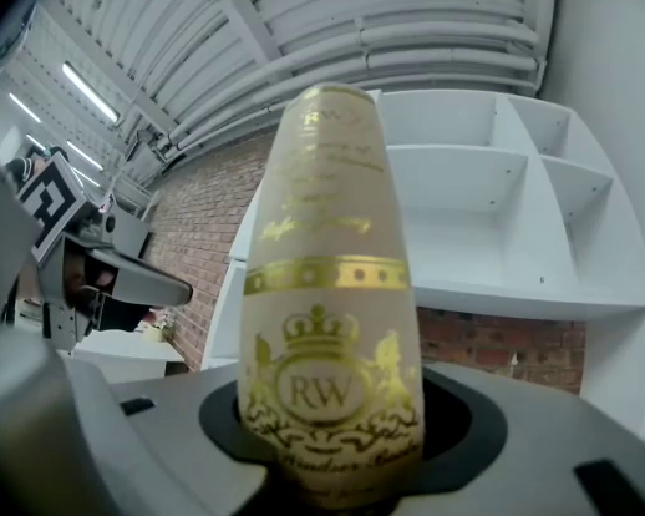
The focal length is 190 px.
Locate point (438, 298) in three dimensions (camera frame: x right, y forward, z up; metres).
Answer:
(0.233, 0.330, -0.083)

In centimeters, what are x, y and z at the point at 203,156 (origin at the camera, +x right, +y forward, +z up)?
(-143.8, 194.1, 119.0)

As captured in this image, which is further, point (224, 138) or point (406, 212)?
point (224, 138)

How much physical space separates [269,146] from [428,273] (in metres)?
1.37

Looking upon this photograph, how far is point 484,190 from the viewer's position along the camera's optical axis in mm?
379

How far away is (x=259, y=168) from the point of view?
119.3 cm

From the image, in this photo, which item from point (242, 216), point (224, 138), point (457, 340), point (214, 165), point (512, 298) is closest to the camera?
point (512, 298)

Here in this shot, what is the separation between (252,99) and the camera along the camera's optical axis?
1222mm

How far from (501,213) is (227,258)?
118.9 centimetres

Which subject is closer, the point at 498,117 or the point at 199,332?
the point at 498,117

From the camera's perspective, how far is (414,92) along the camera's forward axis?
45.3 cm

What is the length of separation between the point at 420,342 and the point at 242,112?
78.75 inches

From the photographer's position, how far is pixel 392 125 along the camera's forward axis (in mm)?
589

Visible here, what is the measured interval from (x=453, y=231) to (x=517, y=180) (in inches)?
9.03

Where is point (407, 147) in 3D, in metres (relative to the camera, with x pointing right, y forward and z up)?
(0.191, 0.371, 0.259)

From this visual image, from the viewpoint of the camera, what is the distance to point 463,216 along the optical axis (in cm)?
47.8

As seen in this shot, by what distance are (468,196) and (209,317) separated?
1.19 metres

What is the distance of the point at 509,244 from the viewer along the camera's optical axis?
0.35 m

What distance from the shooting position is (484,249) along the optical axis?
1.386 ft

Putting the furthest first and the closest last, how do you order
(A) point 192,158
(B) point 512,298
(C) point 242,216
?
(A) point 192,158 → (C) point 242,216 → (B) point 512,298

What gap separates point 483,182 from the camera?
36.1 centimetres

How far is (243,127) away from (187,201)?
2.913 ft

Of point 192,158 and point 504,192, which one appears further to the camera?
point 192,158
